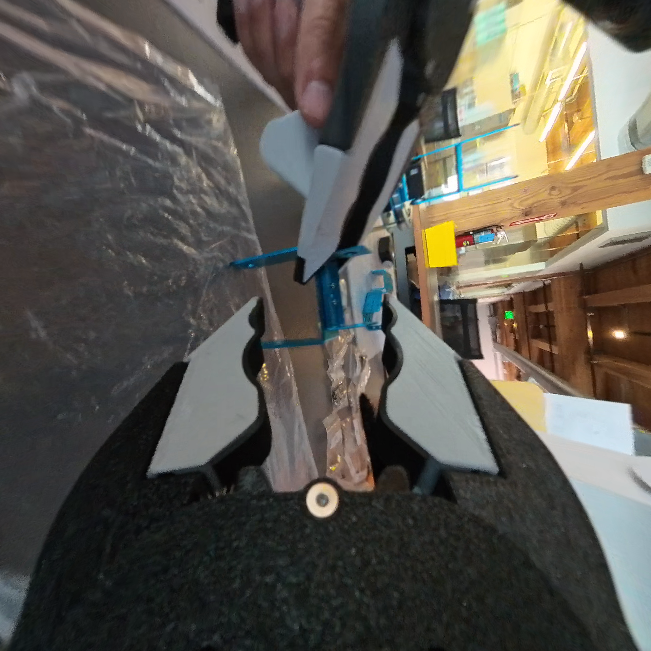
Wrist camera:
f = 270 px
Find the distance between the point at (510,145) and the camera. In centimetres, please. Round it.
371 cm

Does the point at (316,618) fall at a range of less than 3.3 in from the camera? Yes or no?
Yes

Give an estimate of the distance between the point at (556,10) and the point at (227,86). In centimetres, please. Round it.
566 cm

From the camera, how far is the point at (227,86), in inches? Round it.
8 in

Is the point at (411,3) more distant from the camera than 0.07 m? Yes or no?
Yes

